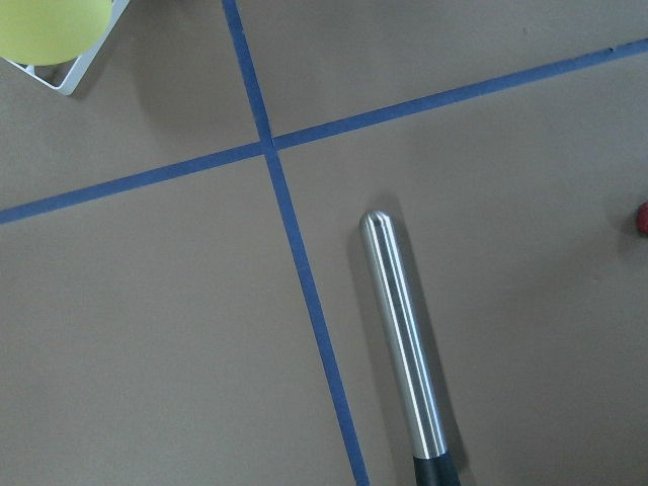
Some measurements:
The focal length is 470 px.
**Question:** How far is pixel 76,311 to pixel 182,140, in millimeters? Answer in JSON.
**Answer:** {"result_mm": 144}

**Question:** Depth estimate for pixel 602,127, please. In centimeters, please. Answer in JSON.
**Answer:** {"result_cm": 34.8}

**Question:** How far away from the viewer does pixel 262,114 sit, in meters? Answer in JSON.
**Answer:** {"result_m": 0.340}

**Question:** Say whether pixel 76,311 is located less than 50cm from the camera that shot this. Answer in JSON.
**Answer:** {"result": true}

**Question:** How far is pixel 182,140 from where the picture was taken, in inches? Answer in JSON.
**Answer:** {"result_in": 13.3}

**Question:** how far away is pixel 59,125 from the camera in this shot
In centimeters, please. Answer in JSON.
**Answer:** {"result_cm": 33.6}

